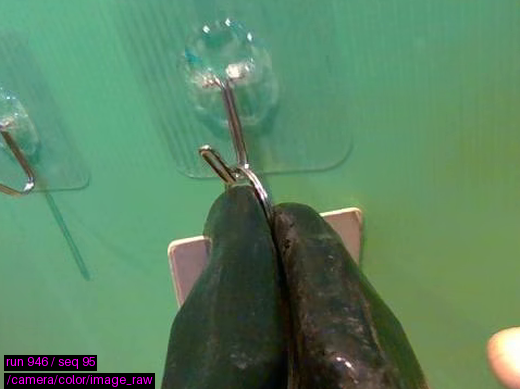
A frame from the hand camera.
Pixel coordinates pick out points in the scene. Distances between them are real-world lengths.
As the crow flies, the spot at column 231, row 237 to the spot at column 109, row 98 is 7.3 centimetres.
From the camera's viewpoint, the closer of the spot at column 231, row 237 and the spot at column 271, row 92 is the spot at column 231, row 237.
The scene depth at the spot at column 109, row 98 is 12.7 centimetres.
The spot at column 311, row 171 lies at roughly 12.2 centimetres from the camera.
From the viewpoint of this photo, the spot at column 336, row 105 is 11.0 centimetres away.
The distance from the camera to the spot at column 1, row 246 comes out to 19.4 centimetres.
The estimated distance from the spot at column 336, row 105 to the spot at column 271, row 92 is 1.7 centimetres.
